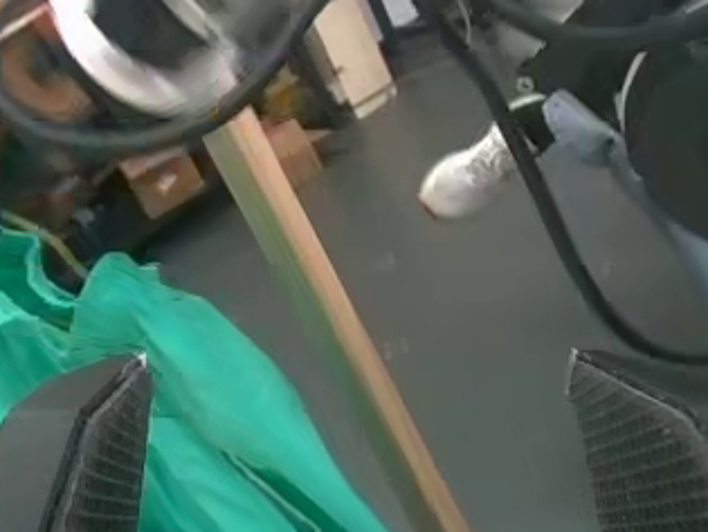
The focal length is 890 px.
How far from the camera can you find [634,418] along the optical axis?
0.301ft

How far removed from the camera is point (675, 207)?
0.249 meters

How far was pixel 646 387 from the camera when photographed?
0.296 ft

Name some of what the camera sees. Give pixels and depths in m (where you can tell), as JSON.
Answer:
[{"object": "slanted wooden bar", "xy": [336, 346], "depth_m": 0.588}, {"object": "shorts", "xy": [225, 528]}]

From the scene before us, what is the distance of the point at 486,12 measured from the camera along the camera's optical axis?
0.796ft

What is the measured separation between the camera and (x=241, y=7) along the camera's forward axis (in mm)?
270

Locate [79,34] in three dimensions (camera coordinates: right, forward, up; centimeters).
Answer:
(-8.4, 26.8, 7.1)

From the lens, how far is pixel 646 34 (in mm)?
225

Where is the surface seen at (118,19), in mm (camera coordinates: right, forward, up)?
(-73, 272, 76)

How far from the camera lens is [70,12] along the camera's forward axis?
0.267 m

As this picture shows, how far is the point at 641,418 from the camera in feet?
0.297
